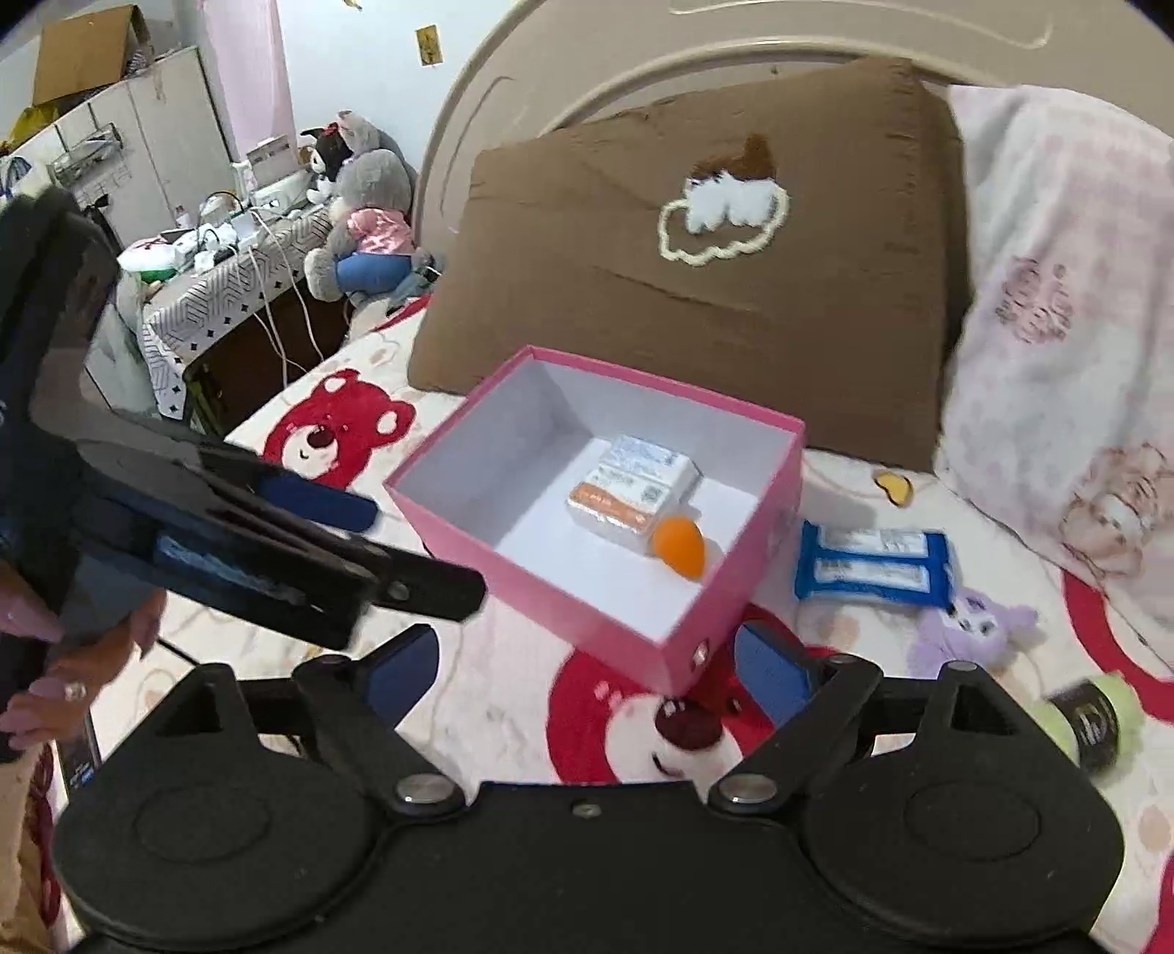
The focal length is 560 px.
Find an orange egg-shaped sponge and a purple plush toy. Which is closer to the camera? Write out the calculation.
Orange egg-shaped sponge: pixel (679, 544), depth ≈ 42.8 cm
Purple plush toy: pixel (969, 624), depth ≈ 32.0 cm
Compare the depths: 32.0 < 42.8
Closer: purple plush toy
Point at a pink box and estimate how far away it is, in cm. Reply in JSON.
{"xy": [602, 624], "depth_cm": 32.7}
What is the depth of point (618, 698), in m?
0.39
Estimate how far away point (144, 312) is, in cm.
90.6
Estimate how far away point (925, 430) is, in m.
0.41
